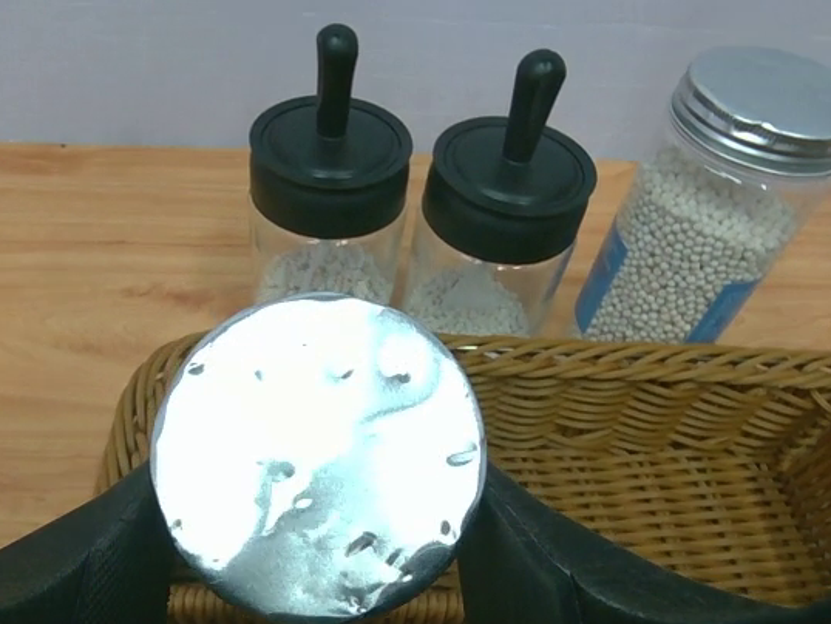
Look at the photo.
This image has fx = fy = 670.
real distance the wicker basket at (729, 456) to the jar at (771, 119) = 0.150 metres
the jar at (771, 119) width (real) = 0.056 metres
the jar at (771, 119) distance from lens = 0.199 metres
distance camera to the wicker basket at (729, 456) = 0.290 metres
